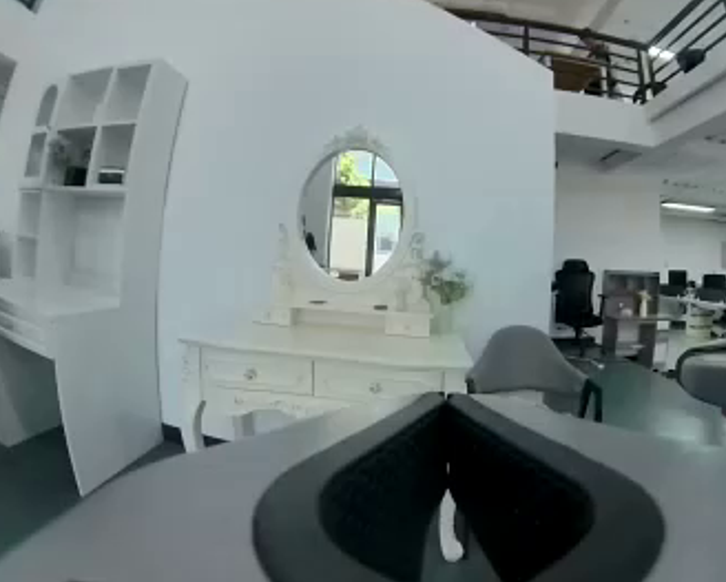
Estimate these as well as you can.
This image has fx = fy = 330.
**In this picture, how far from the camera is point <530, 12>? Reply in plain English.**
Measured from the camera, point <530, 12> is 3.70 meters away.

**Calculate the distance from point <403, 16> to point <330, 56>. Reply in plain English.**
The segment joining point <403, 16> and point <330, 56> has a length of 0.43 meters.

**From where this photo was taken, how far away is point <454, 233>? Reply in plain English.**
The camera sees point <454, 233> at a depth of 1.38 meters.

**From where this photo was taken, how far away is point <685, 58>? Reply in plain English.**
Seen from the camera, point <685, 58> lies at a depth of 1.97 meters.

**Of point <330, 56> and point <589, 328>, which one is farther from the camera? Reply in plain English.**
From the camera's viewpoint, the farther of point <589, 328> and point <330, 56> is point <589, 328>.

**What is the distance between the camera and point <403, 16>? Reply in plain English.**
Point <403, 16> sits 1.33 meters from the camera.

